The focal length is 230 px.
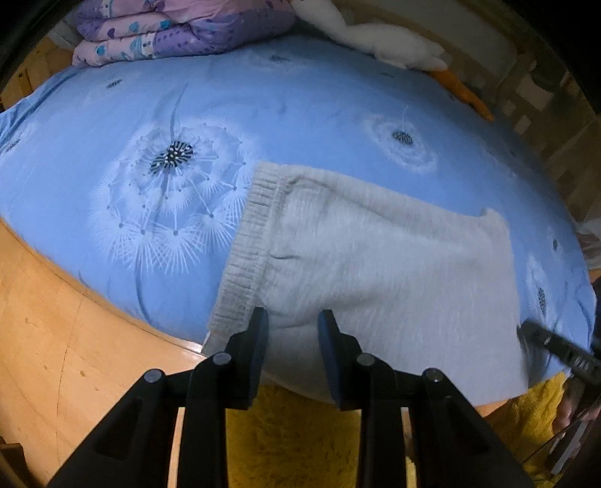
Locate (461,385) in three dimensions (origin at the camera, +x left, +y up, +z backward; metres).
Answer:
(-0.127, -0.098, -0.117)

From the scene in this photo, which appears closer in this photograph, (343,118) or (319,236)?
(319,236)

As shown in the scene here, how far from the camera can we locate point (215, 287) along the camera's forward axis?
0.14 meters

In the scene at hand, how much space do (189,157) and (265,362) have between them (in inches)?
7.30

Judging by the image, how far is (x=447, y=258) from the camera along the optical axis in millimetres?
162

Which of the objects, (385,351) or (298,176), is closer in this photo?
(385,351)

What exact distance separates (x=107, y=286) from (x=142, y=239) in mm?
46

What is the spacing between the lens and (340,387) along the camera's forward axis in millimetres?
69

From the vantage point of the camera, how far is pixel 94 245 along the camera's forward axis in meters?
0.13

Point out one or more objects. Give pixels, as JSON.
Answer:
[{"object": "blue bed cover", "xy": [112, 124]}, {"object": "white goose toy", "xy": [375, 38]}, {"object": "folded purple quilt", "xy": [180, 29]}]

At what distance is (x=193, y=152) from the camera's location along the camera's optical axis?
0.19 m

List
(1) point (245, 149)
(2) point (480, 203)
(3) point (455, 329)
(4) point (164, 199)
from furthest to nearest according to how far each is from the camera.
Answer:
(2) point (480, 203), (1) point (245, 149), (4) point (164, 199), (3) point (455, 329)

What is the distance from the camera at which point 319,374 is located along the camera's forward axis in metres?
0.11

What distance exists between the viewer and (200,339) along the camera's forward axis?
0.432ft

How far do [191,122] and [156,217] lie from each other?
0.15 meters

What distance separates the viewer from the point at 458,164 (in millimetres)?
298

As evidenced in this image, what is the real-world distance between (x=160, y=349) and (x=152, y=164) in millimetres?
440

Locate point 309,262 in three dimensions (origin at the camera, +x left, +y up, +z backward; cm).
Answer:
(-1.0, -0.4, -13.7)
